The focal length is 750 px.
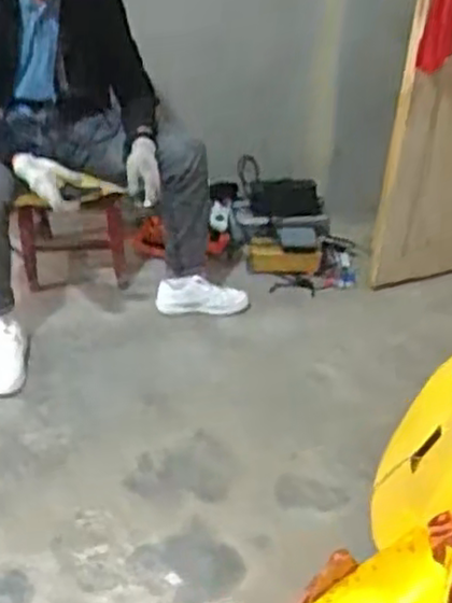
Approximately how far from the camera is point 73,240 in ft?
7.467

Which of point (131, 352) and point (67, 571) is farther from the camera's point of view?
point (131, 352)

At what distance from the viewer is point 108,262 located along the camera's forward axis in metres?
2.313

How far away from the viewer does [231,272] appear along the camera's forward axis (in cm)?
217.6

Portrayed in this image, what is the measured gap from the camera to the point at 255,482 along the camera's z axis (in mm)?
1614

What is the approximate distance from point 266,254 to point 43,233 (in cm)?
64.8

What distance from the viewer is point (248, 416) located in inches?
71.68

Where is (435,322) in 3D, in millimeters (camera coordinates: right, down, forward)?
(588, 63, 2150)

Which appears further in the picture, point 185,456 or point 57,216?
point 57,216

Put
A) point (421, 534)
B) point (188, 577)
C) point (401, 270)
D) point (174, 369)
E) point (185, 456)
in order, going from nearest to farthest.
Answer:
point (421, 534) < point (188, 577) < point (185, 456) < point (174, 369) < point (401, 270)

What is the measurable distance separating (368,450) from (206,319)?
0.670 meters

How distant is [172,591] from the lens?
4.405 feet

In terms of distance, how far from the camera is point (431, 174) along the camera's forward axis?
2160 millimetres

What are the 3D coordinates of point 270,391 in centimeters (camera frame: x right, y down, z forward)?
(11.2, 22.6, 187.9)

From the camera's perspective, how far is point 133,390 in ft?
6.078

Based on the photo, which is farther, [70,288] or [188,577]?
[70,288]

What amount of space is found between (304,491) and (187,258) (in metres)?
0.748

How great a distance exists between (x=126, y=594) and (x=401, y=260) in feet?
4.056

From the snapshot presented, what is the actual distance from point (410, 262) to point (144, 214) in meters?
0.776

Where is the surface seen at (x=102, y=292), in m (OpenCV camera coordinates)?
(-0.356, -0.025, 2.167)

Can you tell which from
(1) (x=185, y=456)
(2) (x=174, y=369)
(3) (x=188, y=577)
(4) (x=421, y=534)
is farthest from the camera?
(2) (x=174, y=369)

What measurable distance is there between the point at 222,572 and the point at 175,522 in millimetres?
155

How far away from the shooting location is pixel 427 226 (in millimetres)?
2173
